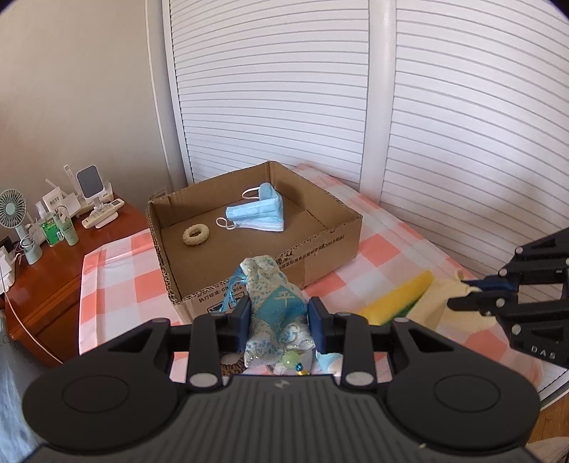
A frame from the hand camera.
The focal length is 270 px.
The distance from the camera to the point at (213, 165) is 36 inches.
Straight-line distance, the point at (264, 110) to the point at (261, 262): 23 inches.
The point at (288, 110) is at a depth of 24 inches.
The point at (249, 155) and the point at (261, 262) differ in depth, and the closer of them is the point at (261, 262).
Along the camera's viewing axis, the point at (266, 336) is 5 inches out.
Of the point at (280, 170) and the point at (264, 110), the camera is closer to the point at (280, 170).
